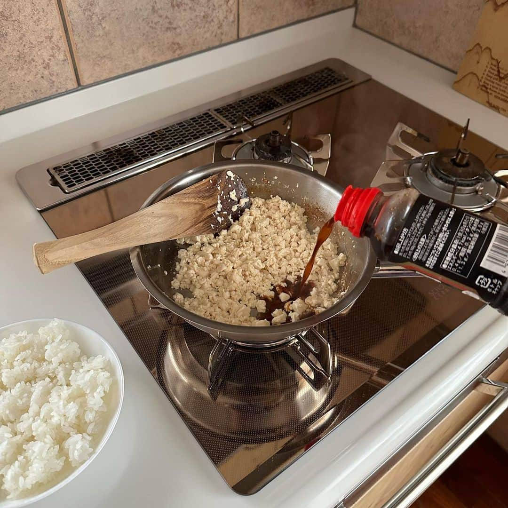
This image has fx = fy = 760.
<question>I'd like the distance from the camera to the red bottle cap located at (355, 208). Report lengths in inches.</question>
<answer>Approximately 25.9 in.</answer>
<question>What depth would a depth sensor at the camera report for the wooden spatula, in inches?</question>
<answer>Approximately 28.7 in.</answer>
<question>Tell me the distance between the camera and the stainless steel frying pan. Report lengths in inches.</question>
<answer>Approximately 31.9 in.</answer>
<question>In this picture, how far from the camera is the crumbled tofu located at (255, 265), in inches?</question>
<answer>Approximately 30.0 in.</answer>
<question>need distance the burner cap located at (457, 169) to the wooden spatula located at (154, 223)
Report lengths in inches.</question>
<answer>Approximately 13.8 in.</answer>
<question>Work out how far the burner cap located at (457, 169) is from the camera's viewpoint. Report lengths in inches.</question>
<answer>Approximately 33.4 in.</answer>
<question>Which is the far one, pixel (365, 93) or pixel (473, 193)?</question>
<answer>Pixel (365, 93).</answer>
